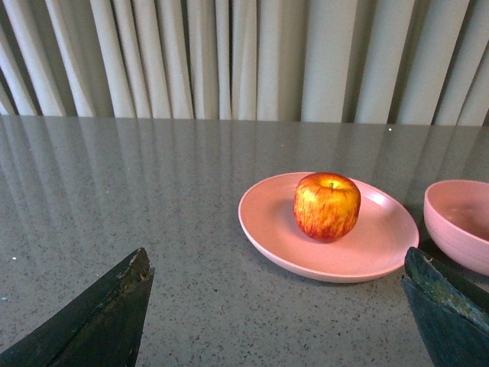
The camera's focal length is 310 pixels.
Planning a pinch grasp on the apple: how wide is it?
2.6 in
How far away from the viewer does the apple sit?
11.8 in
